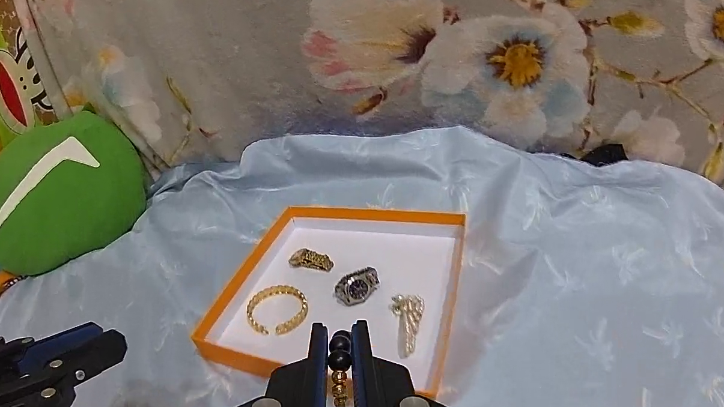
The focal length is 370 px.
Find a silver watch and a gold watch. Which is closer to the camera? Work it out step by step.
Silver watch: at (357, 286), depth ~ 33.7 cm
Gold watch: at (312, 259), depth ~ 38.4 cm
Depths: 33.7 < 38.4
Answer: silver watch
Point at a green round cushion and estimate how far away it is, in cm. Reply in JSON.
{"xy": [59, 198], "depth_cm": 48.1}
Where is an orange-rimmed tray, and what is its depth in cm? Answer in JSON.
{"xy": [450, 303], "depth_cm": 31.8}
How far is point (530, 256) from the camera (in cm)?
32.3
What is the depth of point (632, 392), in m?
0.205
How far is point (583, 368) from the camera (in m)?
0.237
